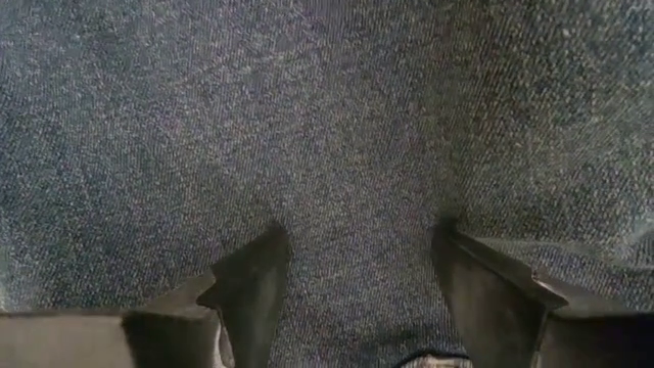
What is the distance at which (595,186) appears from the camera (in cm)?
9.4

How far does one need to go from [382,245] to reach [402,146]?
33mm

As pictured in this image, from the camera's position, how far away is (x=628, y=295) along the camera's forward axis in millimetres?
97

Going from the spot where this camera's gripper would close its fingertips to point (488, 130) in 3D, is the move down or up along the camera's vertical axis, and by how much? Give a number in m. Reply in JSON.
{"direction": "up", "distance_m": 0.036}

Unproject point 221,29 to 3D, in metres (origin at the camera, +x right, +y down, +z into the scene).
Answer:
(-0.034, -0.049, 0.102)

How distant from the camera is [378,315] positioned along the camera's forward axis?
0.11 meters

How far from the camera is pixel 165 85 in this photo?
0.11 metres

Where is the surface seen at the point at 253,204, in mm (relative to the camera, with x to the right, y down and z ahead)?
(-26, 6, 112)

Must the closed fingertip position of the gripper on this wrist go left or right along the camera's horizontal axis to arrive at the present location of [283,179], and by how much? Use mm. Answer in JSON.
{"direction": "left", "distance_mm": 25}

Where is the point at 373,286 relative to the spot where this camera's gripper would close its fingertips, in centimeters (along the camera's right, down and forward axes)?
(0.5, 1.4, 0.1)

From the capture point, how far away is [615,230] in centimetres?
9.5

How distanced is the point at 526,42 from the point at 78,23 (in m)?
0.14

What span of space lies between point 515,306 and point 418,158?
49 mm

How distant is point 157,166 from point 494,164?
0.11 metres

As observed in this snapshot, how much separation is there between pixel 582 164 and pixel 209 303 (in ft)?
0.34

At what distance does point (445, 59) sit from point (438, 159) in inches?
1.14

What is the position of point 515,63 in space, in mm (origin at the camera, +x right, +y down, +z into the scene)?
(51, -34, 90)

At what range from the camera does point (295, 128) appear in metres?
0.11

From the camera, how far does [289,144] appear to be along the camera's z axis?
0.11 metres

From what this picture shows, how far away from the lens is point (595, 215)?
0.10 meters

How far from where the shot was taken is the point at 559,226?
0.10m

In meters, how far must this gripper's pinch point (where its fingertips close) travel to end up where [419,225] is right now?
0.02
